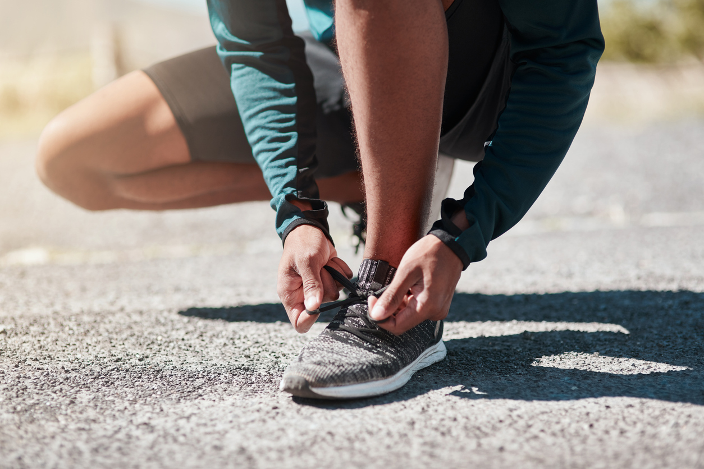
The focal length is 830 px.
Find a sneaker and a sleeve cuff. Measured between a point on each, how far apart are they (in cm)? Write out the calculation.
Sneaker: pixel (361, 347), depth ≈ 100.7 cm
Sleeve cuff: pixel (309, 219), depth ≈ 108.3 cm
Gap across the image ≈ 17.2 cm
Depth gap = 108.3 − 100.7 = 7.6 cm
Distance = √(gap across the image² + depth gap²) = √(17.2² + 7.6²) = 18.8 cm
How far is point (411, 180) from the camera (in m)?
1.006
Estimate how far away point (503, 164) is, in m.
1.012
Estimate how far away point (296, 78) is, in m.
1.224
